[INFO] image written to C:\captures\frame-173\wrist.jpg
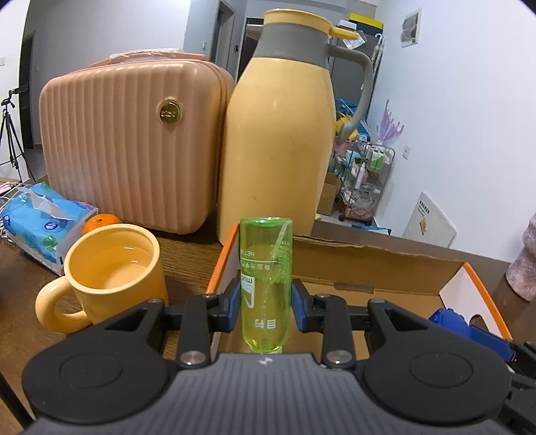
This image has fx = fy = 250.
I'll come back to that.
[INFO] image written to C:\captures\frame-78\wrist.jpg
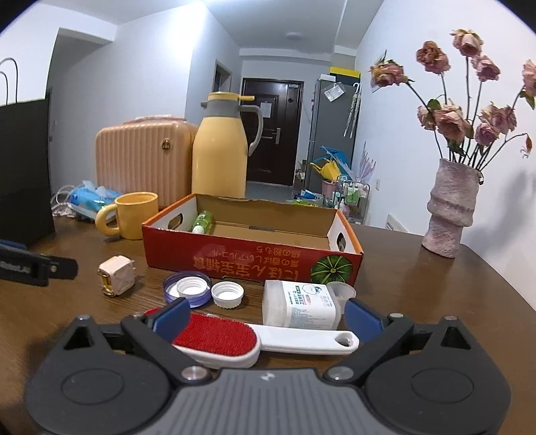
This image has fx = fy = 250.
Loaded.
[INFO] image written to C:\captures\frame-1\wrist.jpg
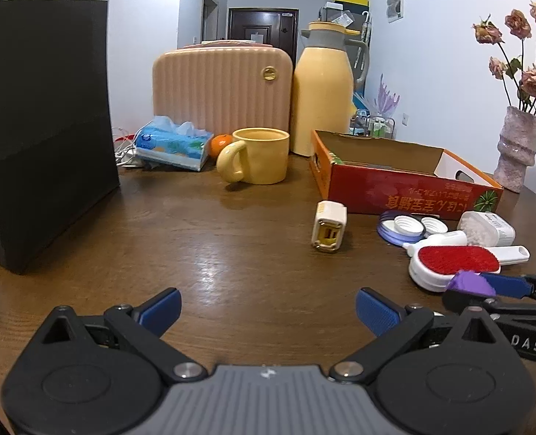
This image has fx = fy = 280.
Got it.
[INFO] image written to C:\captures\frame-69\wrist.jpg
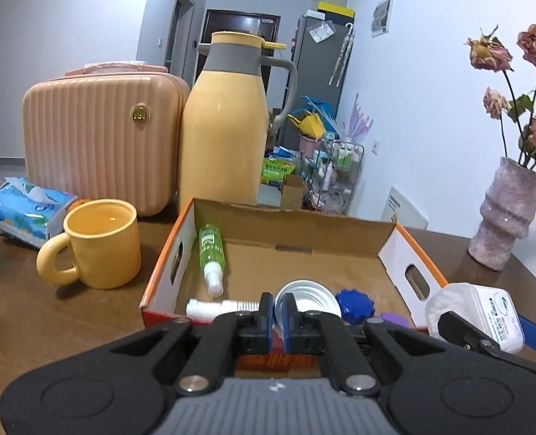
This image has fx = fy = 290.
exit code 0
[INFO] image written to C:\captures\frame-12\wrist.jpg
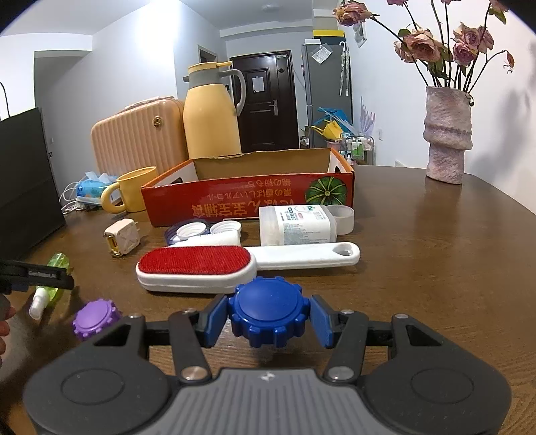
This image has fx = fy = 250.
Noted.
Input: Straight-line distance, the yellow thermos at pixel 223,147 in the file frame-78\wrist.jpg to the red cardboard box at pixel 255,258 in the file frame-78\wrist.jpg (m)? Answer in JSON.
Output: {"value_m": 0.323}
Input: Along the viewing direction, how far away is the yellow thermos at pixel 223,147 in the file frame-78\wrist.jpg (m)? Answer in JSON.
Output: {"value_m": 0.539}
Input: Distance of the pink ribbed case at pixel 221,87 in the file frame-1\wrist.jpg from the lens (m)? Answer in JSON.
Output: {"value_m": 0.520}
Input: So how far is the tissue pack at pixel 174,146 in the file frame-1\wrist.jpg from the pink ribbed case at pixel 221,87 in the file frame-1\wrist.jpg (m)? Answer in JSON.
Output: {"value_m": 0.168}
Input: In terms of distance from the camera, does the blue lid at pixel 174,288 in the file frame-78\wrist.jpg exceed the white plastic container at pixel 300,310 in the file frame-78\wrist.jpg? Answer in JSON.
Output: {"value": true}
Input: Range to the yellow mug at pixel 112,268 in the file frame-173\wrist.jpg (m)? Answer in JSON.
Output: {"value_m": 0.230}
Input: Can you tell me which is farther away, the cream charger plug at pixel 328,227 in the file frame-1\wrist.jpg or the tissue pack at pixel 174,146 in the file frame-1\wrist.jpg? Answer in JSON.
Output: {"value": "tissue pack"}
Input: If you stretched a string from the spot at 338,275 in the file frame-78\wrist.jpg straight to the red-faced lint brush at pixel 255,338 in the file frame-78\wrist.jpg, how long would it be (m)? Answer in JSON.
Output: {"value_m": 0.163}
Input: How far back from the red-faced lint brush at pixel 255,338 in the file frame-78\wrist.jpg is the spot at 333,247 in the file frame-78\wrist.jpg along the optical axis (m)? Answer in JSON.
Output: {"value_m": 0.253}
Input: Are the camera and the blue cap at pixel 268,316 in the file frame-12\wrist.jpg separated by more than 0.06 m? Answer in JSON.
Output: {"value": true}
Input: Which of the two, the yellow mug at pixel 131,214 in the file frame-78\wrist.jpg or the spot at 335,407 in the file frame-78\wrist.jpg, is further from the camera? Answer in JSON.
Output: {"value": "yellow mug at pixel 131,214 in the file frame-78\\wrist.jpg"}
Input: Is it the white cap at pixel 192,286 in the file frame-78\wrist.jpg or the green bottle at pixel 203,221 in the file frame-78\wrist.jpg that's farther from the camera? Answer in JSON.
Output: {"value": "green bottle"}
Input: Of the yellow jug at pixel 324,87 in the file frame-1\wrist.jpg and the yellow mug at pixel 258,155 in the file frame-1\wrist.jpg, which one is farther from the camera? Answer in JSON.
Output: {"value": "yellow jug"}
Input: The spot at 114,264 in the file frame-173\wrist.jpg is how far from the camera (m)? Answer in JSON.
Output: {"value_m": 0.232}
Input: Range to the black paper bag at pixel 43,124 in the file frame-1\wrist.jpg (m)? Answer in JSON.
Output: {"value_m": 0.235}
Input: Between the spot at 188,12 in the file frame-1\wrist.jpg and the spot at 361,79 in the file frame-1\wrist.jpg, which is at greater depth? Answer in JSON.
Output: {"value": "spot at 188,12 in the file frame-1\\wrist.jpg"}
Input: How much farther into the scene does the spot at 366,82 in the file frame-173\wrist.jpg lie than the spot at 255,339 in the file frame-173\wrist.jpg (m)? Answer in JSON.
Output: {"value_m": 0.109}
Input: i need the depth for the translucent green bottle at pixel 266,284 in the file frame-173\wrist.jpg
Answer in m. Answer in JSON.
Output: {"value_m": 0.136}
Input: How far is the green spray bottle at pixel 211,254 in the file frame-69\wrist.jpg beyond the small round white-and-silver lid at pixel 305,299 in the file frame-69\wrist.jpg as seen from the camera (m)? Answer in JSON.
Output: {"value_m": 0.192}
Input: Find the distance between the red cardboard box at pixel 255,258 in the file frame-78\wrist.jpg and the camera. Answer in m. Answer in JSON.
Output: {"value_m": 0.340}
